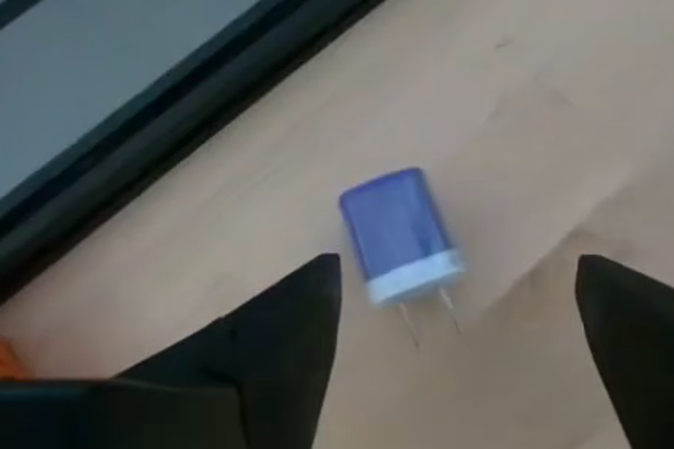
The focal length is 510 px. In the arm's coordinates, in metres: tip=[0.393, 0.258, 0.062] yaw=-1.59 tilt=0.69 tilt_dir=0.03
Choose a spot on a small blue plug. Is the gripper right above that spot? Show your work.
Small blue plug: at (402, 237)
Going straight down, the gripper lands at: (450, 303)
Error right in the picture ≈ -0.013 m
Error up in the picture ≈ 0.014 m
Picture right, in the arm's axes = (cos(yaw), sin(yaw)) = (cos(-1.59), sin(-1.59)) = (-0.019, -1.000)
Picture up, in the arm's axes = (-sin(yaw), cos(yaw)) = (1.000, -0.019)
Move = error right × picture right + error up × picture up = -0.013 × (-0.019, -1.000) + 0.014 × (1.000, -0.019) = (0.014, 0.013) m
Target = tip + move = (0.393, 0.258) + (0.014, 0.013) = (0.407, 0.271) m
Length of the move = √(0.014² + 0.013²) = 0.019 m
Lined up (within 0.02 m)? 0.019 < 0.02, so yes
